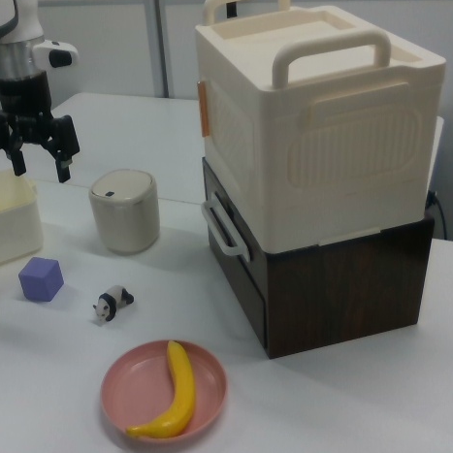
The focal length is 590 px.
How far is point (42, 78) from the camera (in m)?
0.86
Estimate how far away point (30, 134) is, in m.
0.89
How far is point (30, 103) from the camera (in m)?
0.85
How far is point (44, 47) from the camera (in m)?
0.83
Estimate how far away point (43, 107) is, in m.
0.87
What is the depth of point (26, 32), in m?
0.81
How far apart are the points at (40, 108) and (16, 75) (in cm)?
6.0
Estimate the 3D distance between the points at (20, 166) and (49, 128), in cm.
10.1
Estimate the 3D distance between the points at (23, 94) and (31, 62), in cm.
4.7
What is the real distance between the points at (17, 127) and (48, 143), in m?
0.06
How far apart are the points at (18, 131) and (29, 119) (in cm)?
2.6
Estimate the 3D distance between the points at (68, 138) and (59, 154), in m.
0.03
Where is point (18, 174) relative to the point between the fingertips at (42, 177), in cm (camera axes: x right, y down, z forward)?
-4.0, -0.6, 1.4
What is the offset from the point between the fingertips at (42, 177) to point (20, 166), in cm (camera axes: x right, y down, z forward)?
-3.7, -1.9, 1.5
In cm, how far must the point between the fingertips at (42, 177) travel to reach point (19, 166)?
4.5
